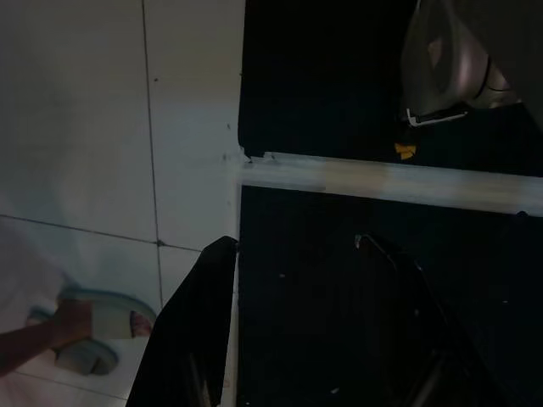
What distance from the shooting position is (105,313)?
90.5 cm

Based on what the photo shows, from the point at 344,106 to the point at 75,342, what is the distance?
982 mm

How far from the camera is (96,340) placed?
3.218 ft

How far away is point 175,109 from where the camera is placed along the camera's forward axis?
0.668 metres

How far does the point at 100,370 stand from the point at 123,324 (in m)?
0.249

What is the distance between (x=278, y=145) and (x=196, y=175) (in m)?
0.188

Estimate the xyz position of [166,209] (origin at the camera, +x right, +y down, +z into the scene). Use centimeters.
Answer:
(-23.5, 1.4, 76.1)

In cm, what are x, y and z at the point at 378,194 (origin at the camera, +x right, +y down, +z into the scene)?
(19.7, -1.5, 64.4)

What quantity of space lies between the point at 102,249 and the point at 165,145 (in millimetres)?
343

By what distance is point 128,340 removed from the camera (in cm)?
95.2

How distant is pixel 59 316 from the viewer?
92.3 cm

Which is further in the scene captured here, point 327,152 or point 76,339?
point 76,339

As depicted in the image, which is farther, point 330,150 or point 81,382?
point 81,382

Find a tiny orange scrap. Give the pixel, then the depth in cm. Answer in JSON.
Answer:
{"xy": [405, 151], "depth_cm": 59.7}

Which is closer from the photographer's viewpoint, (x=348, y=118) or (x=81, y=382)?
(x=348, y=118)

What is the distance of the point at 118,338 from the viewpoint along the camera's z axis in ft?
3.000

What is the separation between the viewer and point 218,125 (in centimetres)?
65.9

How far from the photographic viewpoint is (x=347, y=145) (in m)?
0.618
